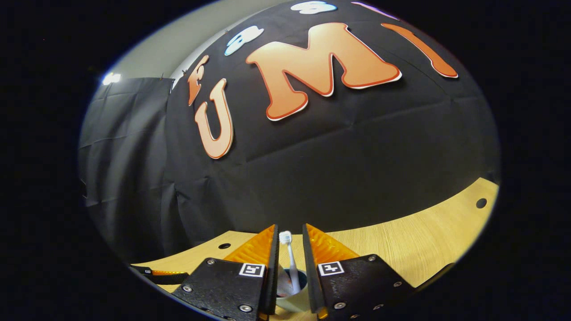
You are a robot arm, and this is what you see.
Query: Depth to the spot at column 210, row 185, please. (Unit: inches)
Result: Approx. 22.2 in.
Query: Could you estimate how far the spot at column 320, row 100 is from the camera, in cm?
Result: Approx. 28.2 cm.
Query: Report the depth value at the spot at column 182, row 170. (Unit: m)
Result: Approx. 0.582 m.
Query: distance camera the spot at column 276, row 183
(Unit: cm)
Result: Approx. 40.4 cm.
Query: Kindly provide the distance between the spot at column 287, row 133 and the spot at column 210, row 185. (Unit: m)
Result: Approx. 0.450 m.
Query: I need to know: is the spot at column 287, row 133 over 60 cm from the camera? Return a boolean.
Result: False
